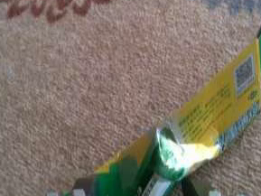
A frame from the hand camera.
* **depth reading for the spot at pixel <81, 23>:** 353 mm
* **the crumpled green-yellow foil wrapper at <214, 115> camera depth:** 209 mm
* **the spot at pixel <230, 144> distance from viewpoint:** 235 mm
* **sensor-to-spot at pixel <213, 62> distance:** 284 mm
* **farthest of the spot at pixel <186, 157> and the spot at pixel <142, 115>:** the spot at pixel <142, 115>
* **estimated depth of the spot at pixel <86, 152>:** 252 mm
